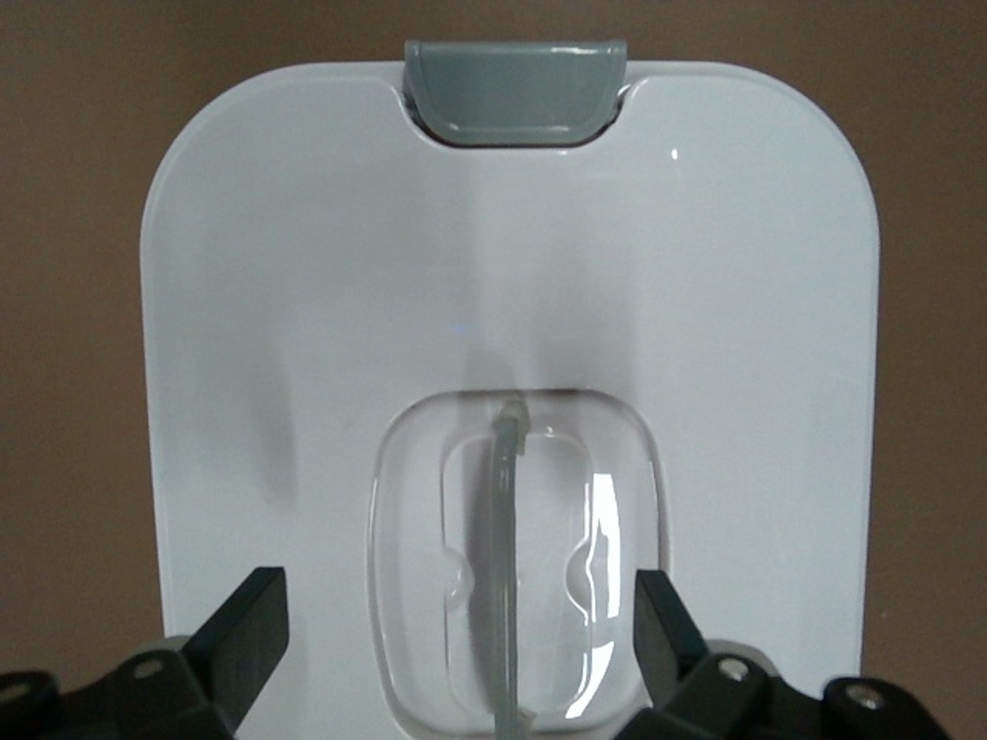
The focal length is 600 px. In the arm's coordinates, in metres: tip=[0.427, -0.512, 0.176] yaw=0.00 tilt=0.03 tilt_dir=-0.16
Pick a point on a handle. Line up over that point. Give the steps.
Handle: pixel (505, 572)
Where the gripper would land: (463, 557)
Gap right in the image ≈ 0.014 m
Gap up in the image ≈ -0.006 m
Image right, in the arm's axes = (cos(yaw), sin(yaw)) = (cos(0.00), sin(0.00)) = (1.000, 0.000)
Image up, in the arm's axes = (-sin(yaw), cos(yaw)) = (0.000, 1.000)
Move = gap right × image right + gap up × image up = 0.014 × (1.000, 0.000) + (-0.006) × (0.000, 1.000) = (0.014, -0.006) m
Target = tip + move = (0.427, -0.512) + (0.014, -0.006) = (0.441, -0.518) m
Length of the move = √(0.014² + (-0.006)²) = 0.015 m
Lined up to begin with (within 0.02 m)? 0.015 < 0.02, so yes
